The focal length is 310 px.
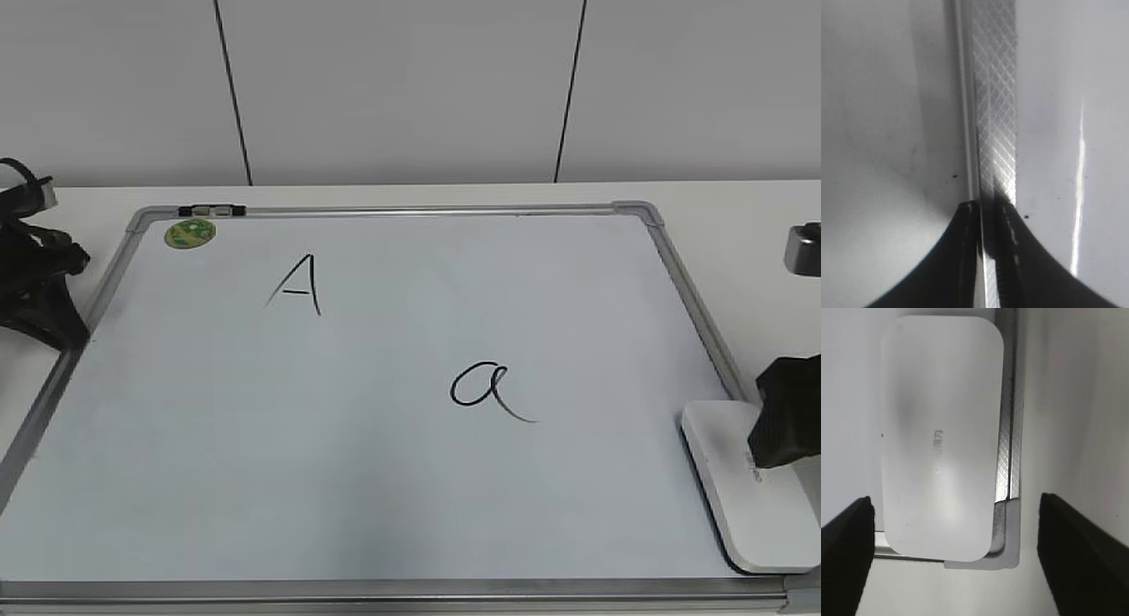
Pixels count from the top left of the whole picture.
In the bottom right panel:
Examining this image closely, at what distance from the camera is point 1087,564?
85 mm

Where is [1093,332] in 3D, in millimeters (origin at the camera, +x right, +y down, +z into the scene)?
(67, -74, 183)

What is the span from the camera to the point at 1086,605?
0.282ft

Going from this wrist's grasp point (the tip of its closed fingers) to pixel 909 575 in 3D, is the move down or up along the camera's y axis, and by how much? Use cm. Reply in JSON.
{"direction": "down", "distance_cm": 6.1}

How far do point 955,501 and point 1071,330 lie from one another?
11.8 cm

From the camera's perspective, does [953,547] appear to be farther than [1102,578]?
Yes

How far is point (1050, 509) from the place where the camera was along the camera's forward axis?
108mm

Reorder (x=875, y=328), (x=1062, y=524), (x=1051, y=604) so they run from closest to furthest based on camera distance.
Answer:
(x=1062, y=524), (x=875, y=328), (x=1051, y=604)

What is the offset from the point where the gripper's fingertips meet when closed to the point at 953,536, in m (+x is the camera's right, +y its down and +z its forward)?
(-0.005, 0.021, 0.059)

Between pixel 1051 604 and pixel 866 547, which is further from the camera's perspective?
pixel 1051 604

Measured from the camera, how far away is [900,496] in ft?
0.574

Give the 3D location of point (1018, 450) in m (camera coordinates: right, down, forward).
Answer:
(0.027, -0.007, 0.194)

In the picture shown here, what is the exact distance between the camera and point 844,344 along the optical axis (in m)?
0.186

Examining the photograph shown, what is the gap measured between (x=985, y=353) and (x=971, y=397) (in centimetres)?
2.3

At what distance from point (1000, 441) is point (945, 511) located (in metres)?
0.052

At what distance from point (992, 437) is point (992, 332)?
52mm

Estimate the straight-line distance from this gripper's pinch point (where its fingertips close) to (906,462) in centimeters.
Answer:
6.0

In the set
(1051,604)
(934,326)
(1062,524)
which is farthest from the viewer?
(1051,604)

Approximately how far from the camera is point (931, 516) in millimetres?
178

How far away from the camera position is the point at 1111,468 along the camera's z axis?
20.1cm

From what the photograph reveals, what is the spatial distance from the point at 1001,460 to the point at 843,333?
12.2 cm

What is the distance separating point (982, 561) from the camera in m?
0.206

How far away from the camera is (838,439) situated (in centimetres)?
20.1

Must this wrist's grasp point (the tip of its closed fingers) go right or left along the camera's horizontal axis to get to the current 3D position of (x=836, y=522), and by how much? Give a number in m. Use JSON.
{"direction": "left", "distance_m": 0.034}

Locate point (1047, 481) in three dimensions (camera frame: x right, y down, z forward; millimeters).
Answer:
(47, 12, 206)

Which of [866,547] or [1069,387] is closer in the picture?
[866,547]

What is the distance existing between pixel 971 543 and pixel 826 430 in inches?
4.60
